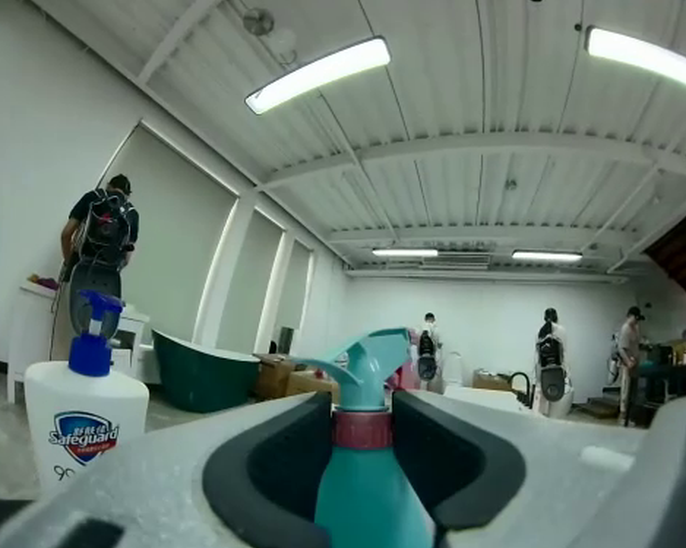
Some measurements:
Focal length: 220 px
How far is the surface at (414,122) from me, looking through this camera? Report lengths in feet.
around 5.9 feet
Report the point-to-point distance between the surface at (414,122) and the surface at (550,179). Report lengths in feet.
around 5.7 feet
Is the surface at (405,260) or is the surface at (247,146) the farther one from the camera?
the surface at (405,260)
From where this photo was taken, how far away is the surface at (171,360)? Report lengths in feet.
around 5.4 feet
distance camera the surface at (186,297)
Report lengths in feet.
around 7.6 feet
